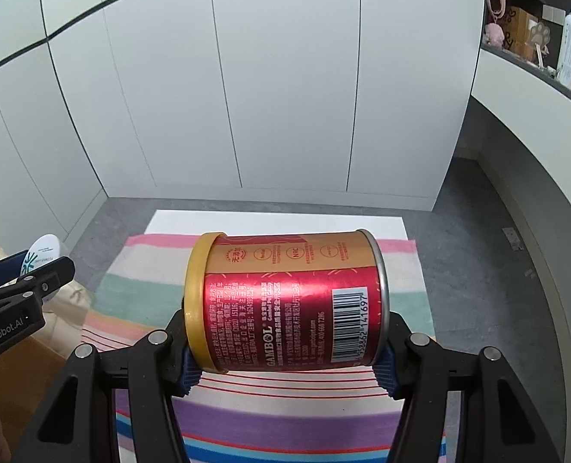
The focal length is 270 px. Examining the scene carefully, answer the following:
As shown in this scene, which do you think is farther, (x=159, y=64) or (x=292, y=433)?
(x=159, y=64)

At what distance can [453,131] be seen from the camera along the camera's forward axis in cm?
81.8

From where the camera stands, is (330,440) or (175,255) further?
(175,255)

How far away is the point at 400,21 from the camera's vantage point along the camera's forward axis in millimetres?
569

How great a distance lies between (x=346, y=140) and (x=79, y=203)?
4.498 feet

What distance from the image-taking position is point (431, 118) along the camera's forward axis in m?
0.802

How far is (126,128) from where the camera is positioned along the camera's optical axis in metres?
0.985

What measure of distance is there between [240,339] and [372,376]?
0.325 m

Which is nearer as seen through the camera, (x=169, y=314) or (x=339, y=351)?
(x=339, y=351)

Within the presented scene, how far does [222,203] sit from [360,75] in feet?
2.738

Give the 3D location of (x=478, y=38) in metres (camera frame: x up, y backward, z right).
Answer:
(0.632, -0.526, 0.648)

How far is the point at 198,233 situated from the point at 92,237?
3.479 ft

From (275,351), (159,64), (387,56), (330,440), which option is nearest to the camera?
(275,351)

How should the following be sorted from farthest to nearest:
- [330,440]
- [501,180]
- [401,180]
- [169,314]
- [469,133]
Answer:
[469,133] > [501,180] > [401,180] > [169,314] > [330,440]

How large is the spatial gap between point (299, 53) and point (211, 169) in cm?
62.7

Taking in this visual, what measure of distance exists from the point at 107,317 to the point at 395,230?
569mm

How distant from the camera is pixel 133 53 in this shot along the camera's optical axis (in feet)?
2.360

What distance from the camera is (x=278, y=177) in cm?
111.0

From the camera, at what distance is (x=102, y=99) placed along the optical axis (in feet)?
2.861

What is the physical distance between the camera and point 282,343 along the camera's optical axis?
75 millimetres

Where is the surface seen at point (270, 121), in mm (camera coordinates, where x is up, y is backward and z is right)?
(403, -919, -56)

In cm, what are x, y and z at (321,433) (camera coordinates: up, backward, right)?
(-26.3, -27.0, 4.7)

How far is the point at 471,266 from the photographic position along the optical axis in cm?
91.8
